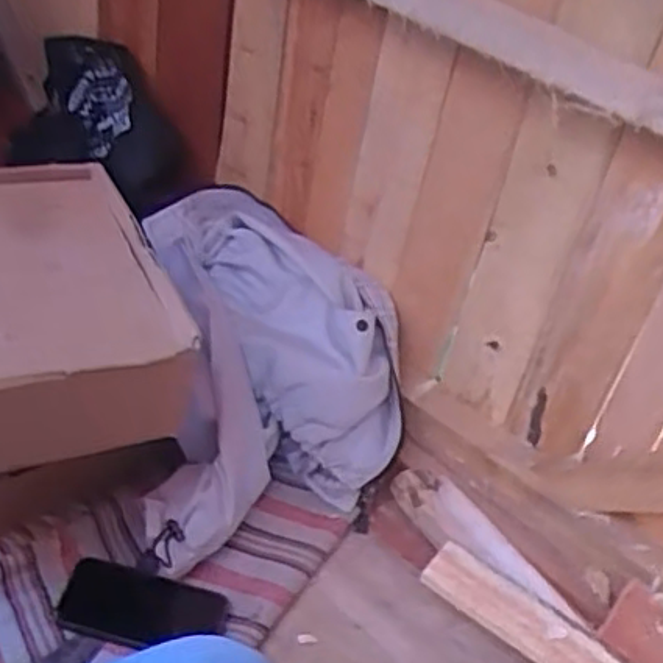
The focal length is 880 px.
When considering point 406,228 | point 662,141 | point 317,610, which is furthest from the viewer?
point 406,228

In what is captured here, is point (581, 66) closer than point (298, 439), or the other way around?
point (581, 66)

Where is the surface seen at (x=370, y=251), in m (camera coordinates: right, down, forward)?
(0.044, -0.090, 1.026)

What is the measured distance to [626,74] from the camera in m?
0.71

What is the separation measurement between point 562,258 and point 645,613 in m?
0.34

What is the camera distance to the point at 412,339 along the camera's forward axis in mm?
1044

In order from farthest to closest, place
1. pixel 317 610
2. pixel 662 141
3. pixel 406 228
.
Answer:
1. pixel 406 228
2. pixel 317 610
3. pixel 662 141

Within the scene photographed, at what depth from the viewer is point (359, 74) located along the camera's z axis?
3.028 feet

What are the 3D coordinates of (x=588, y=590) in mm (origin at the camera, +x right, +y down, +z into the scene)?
(257, 260, 881)

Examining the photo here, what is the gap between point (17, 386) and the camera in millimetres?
587

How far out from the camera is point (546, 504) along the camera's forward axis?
92.7 centimetres

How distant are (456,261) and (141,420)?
0.42 m

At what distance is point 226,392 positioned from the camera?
0.87 metres

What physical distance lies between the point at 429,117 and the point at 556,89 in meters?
0.19

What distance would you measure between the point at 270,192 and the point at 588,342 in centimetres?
42.6

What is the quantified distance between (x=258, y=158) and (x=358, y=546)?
48.6cm

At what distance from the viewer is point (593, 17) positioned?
773 millimetres

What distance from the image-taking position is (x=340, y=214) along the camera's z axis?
40.58 inches

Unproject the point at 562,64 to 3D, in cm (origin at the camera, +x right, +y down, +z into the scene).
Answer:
(18.7, -21.5, 74.9)

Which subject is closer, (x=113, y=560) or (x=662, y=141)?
(x=662, y=141)

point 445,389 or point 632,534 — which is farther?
point 445,389

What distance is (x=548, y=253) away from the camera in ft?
2.89

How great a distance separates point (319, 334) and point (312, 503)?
0.18m
